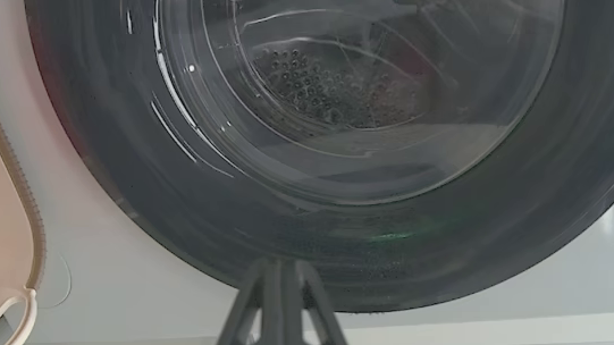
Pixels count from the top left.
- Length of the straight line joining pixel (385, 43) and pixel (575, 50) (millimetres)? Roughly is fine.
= 145
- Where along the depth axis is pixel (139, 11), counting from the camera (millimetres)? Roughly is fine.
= 445
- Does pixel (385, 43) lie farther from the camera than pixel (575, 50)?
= yes
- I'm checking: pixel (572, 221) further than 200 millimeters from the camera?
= yes
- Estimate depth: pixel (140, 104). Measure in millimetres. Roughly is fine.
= 456
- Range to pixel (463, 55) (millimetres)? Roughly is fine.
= 462
